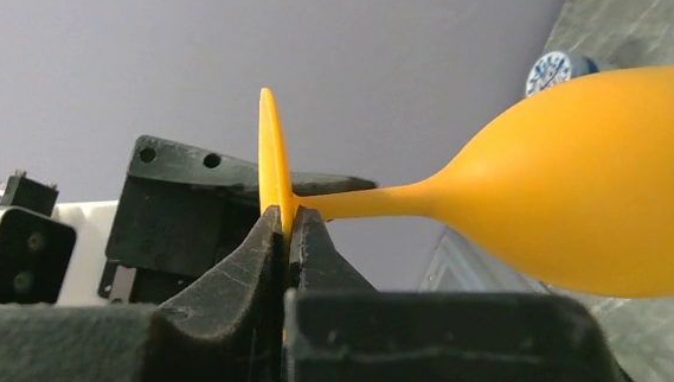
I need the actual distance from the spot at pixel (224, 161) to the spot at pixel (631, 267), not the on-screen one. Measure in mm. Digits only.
165

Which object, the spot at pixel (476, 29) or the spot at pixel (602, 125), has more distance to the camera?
spot at pixel (476, 29)

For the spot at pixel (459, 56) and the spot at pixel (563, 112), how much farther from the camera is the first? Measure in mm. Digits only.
458

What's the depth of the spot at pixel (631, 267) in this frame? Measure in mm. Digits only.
159

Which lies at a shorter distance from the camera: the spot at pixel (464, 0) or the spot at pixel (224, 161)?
spot at pixel (224, 161)

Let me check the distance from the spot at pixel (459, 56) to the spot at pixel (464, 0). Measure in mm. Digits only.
66

